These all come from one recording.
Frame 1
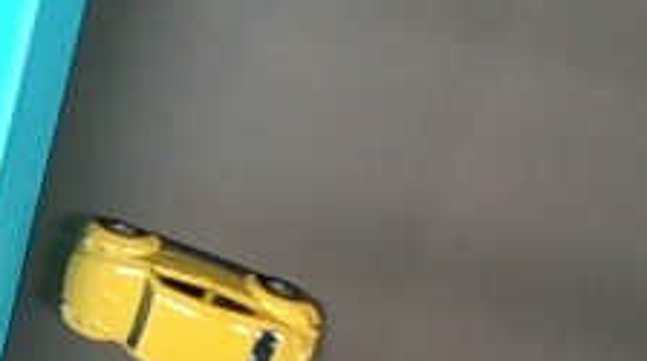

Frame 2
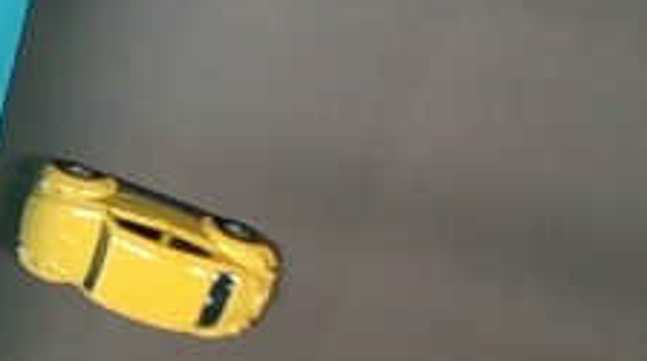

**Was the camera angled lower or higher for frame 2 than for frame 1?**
lower

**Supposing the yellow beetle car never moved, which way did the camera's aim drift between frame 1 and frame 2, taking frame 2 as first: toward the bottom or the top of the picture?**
the top

